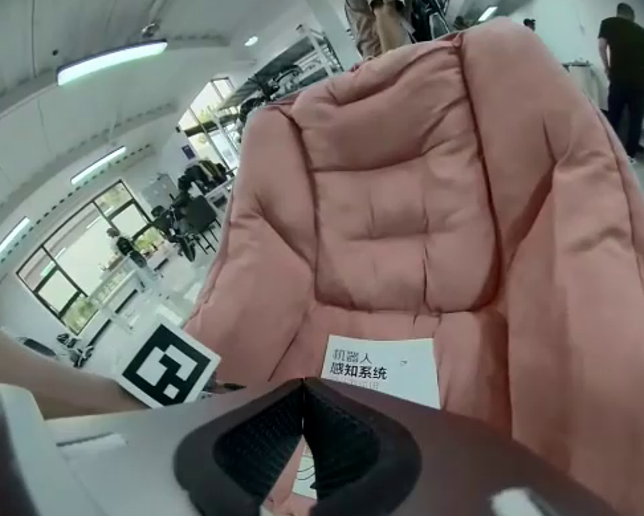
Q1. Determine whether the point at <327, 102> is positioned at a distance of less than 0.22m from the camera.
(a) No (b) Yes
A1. (a)

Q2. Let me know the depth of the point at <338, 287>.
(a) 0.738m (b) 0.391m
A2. (b)

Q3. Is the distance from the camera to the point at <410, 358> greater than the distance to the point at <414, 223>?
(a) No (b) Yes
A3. (a)

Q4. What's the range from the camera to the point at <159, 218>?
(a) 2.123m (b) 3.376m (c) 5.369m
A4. (b)

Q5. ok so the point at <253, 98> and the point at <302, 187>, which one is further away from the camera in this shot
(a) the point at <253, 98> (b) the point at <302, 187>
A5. (a)

